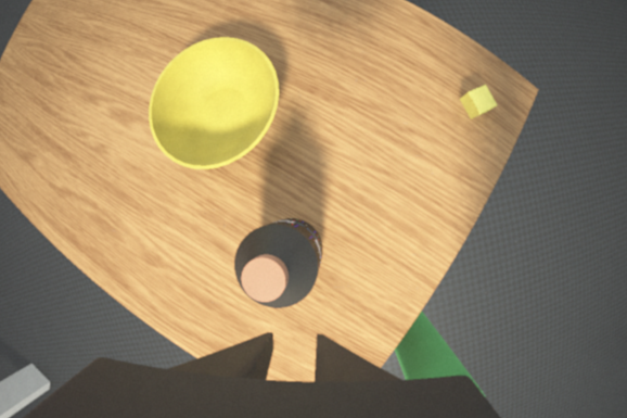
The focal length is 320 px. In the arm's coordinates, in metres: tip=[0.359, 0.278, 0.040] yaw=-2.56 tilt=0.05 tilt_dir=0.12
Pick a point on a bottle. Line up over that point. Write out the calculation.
Bottle: at (272, 270)
Going straight down, the gripper lands at: (314, 273)
Error right in the picture: about -0.025 m
Error up in the picture: about 0.011 m
Picture right, in the arm's axes = (cos(yaw), sin(yaw)) = (cos(-2.56), sin(-2.56)) = (-0.836, -0.549)
Picture up, in the arm's axes = (-sin(yaw), cos(yaw)) = (0.549, -0.836)
Move = error right * picture right + error up * picture up = -0.025 * (-0.836, -0.549) + 0.011 * (0.549, -0.836) = (0.027, 0.005) m
New position = tip + move = (0.359, 0.278) + (0.027, 0.005) = (0.386, 0.283) m
Length of the move = sqrt(0.027^2 + 0.005^2) = 0.027 m
Lined up to begin with (within 0.02 m)? 0.027 >= 0.02, so no
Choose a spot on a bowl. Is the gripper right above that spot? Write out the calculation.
Bowl: at (214, 102)
Going straight down, the gripper lands at: (314, 273)
Error right in the picture: about -0.122 m
Error up in the picture: about 0.171 m
Picture right, in the arm's axes = (cos(yaw), sin(yaw)) = (cos(-2.56), sin(-2.56)) = (-0.836, -0.549)
Picture up, in the arm's axes = (-sin(yaw), cos(yaw)) = (0.549, -0.836)
Move = error right * picture right + error up * picture up = -0.122 * (-0.836, -0.549) + 0.171 * (0.549, -0.836) = (0.196, -0.076) m
New position = tip + move = (0.359, 0.278) + (0.196, -0.076) = (0.555, 0.202) m
Length of the move = sqrt(0.196^2 + (-0.076)^2) = 0.210 m
Lined up (within 0.02 m)? 0.210 >= 0.02, so no
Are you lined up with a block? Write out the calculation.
Block: at (477, 101)
Going straight down, the gripper lands at: (314, 273)
Error right in the picture: about 0.169 m
Error up in the picture: about 0.169 m
Picture right, in the arm's axes = (cos(yaw), sin(yaw)) = (cos(-2.56), sin(-2.56)) = (-0.836, -0.549)
Picture up, in the arm's axes = (-sin(yaw), cos(yaw)) = (0.549, -0.836)
Move = error right * picture right + error up * picture up = 0.169 * (-0.836, -0.549) + 0.169 * (0.549, -0.836) = (-0.049, -0.234) m
New position = tip + move = (0.359, 0.278) + (-0.049, -0.234) = (0.310, 0.044) m
Length of the move = sqrt((-0.049)^2 + (-0.234)^2) = 0.239 m
Lined up (within 0.02 m)? 0.239 >= 0.02, so no
